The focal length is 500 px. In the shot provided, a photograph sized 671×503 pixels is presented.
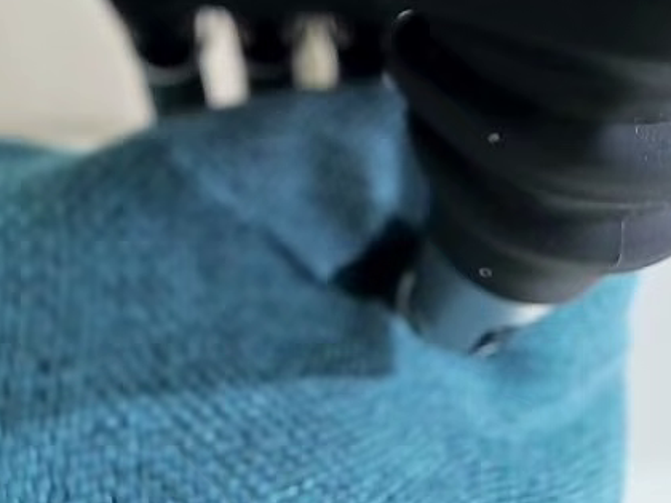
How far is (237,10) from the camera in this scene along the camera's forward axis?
0.09 metres

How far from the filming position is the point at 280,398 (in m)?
0.09

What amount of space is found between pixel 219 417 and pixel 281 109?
0.07 metres

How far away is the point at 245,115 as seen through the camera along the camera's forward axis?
0.11 metres

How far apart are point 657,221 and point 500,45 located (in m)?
0.04

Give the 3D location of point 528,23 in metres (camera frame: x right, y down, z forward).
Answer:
(0.023, -0.027, 0.058)

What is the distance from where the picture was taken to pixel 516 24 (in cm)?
5.9

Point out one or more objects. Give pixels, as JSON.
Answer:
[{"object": "fabric", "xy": [214, 312]}]

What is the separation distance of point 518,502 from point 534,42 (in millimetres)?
90

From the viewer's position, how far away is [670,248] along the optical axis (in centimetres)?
7.5

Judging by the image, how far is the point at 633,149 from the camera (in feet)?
0.22

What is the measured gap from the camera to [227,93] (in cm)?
11.2

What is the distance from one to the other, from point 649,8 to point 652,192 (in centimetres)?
2.6

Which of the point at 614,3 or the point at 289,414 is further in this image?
the point at 289,414

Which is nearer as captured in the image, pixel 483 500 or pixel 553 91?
pixel 553 91

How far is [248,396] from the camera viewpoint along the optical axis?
0.285 feet

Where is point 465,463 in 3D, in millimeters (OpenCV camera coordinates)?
(26, 43, 102)
